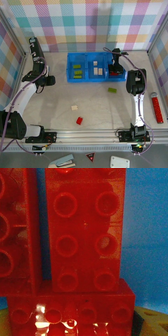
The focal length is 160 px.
Q1. Do you know how far the fingertips are from the red brick at (71, 320) in inches? Answer in JSON.
A1. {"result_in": 0.5}

